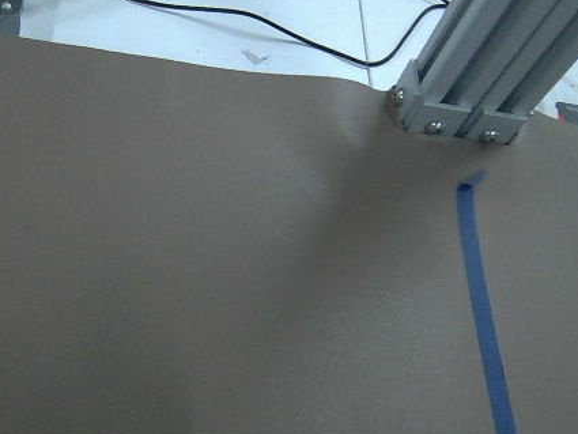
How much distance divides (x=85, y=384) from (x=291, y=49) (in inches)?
14.20

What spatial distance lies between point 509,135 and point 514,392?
0.146m

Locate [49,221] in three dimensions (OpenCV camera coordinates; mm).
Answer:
(-105, 2, 274)

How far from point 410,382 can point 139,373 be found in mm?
118

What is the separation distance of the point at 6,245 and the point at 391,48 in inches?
15.58

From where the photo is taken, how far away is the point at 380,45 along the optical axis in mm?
559

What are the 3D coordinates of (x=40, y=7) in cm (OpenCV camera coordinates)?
(-18.8, -15.8, 47.7)

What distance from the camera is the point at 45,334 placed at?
0.810ft

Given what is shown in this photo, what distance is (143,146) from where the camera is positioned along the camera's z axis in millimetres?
308

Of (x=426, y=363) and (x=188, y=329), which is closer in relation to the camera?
(x=188, y=329)

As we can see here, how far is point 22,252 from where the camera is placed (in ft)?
0.861

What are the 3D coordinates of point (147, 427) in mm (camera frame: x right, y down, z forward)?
(-55, 82, 238)

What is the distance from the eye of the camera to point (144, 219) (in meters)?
0.287

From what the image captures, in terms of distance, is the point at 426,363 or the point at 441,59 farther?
the point at 441,59

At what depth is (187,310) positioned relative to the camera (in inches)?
10.58

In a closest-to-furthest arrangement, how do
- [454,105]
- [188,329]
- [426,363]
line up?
[188,329]
[426,363]
[454,105]

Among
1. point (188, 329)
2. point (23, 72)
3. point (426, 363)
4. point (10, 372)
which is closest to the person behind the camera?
point (10, 372)

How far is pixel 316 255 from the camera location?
0.301m

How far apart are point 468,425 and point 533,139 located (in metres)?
0.183

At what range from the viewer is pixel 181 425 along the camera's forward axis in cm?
24.2

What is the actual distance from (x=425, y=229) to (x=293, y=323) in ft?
0.301

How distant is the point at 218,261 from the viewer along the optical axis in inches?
11.23

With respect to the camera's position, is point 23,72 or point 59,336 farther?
point 23,72
